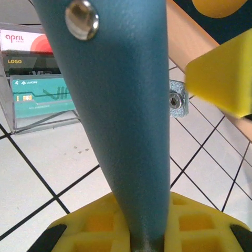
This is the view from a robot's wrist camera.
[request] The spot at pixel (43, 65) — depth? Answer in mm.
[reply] Approx. 291 mm.
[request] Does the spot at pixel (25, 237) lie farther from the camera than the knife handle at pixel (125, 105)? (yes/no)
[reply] Yes.
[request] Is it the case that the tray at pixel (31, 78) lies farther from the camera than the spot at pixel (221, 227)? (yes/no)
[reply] Yes.
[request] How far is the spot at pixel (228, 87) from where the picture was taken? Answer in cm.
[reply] Approx. 8.4 cm.
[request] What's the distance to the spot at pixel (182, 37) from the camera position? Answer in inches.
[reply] Approx. 24.7 in.
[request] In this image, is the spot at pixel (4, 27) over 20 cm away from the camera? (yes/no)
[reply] Yes.
